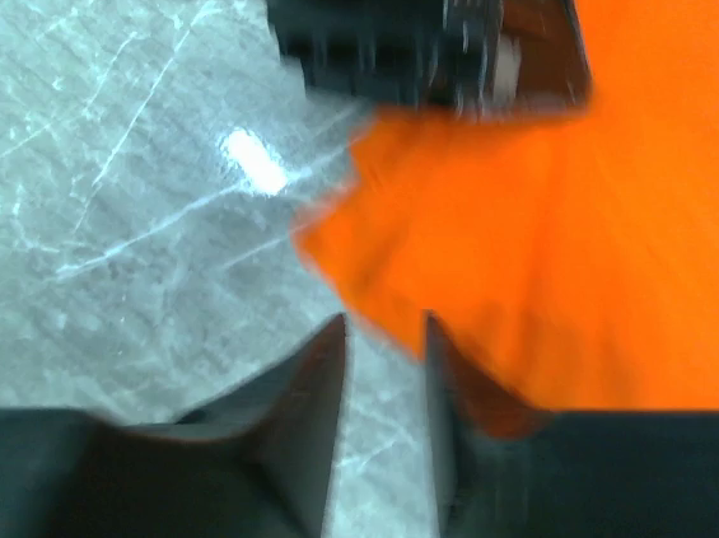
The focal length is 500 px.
The orange cloth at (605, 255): nearer than 5 centimetres to the end effector's fingertips?
=> No.
